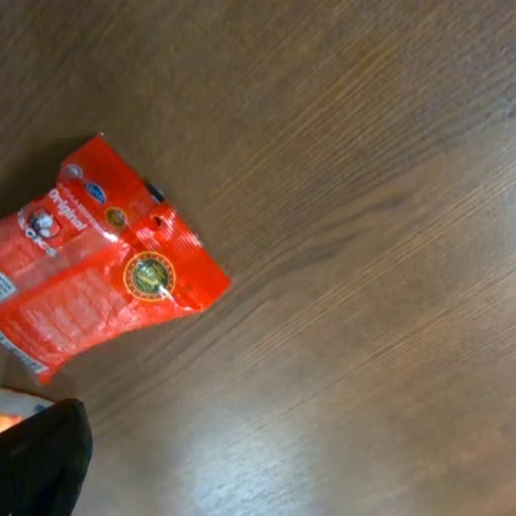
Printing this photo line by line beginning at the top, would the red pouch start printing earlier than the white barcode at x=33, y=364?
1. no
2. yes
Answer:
2
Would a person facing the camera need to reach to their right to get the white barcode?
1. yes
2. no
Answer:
1
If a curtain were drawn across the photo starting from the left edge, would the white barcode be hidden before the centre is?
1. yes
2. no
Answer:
1
